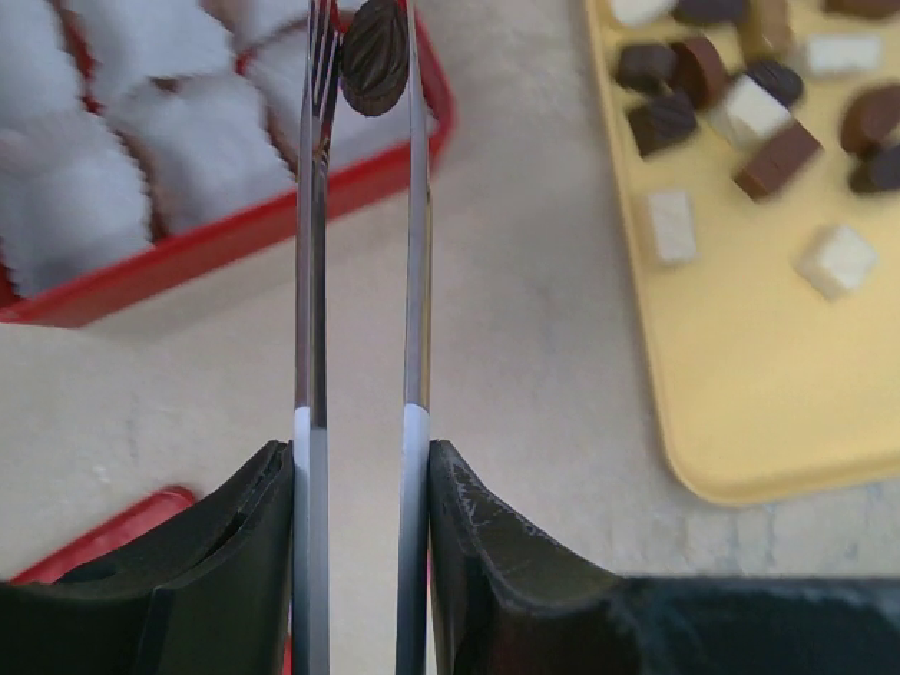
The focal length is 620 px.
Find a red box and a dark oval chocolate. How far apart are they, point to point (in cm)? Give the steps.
Red box: pixel (195, 258), depth ~ 25.2 cm
Dark oval chocolate: pixel (373, 58), depth ~ 15.2 cm
Gap across the image ~ 8.4 cm
Depth gap = 25.2 - 15.2 = 10.0 cm
Total distance = sqrt(gap across the image**2 + depth gap**2) = sqrt(8.4**2 + 10.0**2) = 13.1 cm
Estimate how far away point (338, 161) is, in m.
0.288
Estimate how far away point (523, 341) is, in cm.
29.9
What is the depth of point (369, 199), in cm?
27.9
